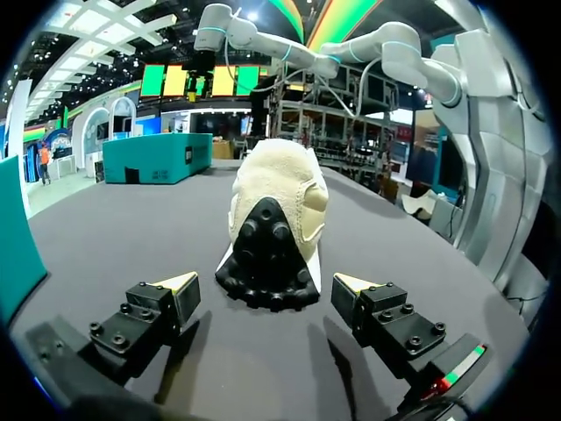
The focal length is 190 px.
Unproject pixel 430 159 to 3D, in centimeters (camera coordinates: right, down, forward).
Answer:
(316.9, -103.2, 266.4)

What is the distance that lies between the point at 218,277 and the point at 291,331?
0.074 m

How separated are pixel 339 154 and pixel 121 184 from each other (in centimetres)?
261.5

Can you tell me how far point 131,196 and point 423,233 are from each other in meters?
0.638

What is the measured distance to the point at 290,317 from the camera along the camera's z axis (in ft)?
0.413

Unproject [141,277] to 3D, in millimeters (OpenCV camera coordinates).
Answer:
(-129, 65, 137)

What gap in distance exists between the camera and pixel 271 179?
0.112 meters

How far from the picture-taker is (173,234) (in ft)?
0.725

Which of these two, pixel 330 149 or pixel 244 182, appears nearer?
pixel 244 182

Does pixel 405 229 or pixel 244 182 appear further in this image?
pixel 405 229

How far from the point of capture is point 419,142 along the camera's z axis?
3.022 m

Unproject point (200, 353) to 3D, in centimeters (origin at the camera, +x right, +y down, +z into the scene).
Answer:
(-4.8, 9.2, 8.6)

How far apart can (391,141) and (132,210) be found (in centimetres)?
305.9

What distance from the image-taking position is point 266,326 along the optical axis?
116mm

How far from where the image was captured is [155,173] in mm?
426

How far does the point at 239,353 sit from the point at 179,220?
223 millimetres

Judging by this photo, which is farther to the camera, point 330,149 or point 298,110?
point 330,149

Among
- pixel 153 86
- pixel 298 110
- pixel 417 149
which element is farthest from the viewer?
pixel 153 86

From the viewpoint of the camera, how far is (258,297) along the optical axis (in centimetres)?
12.8

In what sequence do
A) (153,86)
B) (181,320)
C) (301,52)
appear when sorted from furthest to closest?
(153,86) > (301,52) > (181,320)

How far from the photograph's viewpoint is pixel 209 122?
180.50 inches

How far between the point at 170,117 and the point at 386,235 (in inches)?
246.73

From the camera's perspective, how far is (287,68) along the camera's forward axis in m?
1.841
